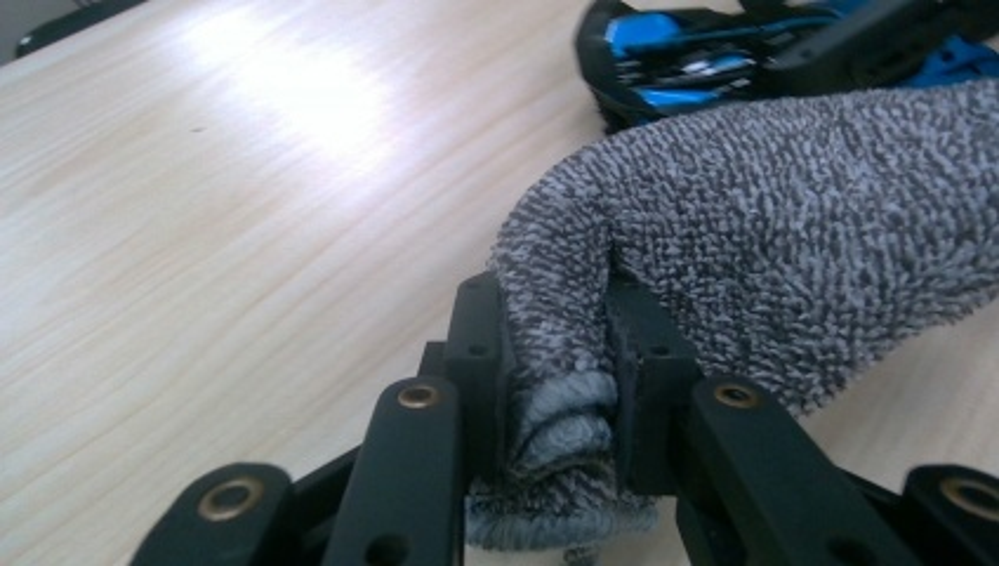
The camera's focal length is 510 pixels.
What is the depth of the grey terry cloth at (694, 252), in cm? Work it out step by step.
Actual size: about 6.6 cm
Endpoints: (617, 136), (800, 411)
Size in the image = sqrt((800 - 617)^2 + (411 - 136)^2) = 330 px
Depth = focal length * actual size / size in the image = 510 * 6.6 / 330 = 10.2 cm
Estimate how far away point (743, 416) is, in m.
0.066
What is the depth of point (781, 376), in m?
0.095
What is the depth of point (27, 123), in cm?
23.3
